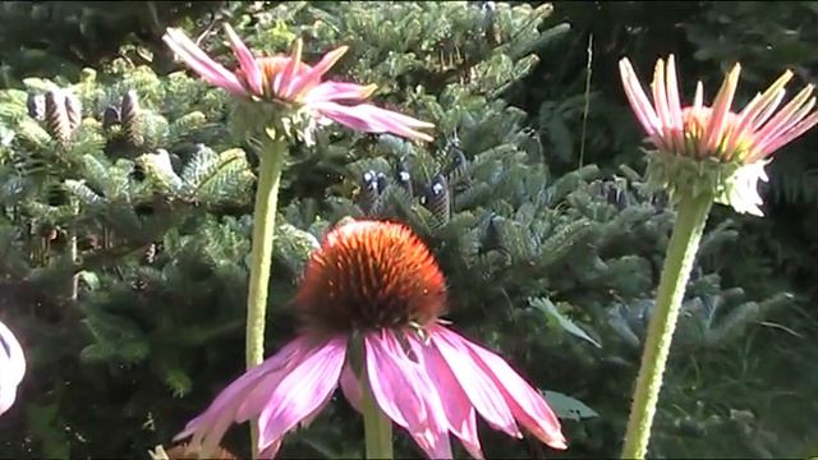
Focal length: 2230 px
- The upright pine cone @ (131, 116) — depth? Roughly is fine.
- 7ft.
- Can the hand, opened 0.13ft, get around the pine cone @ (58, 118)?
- Yes.
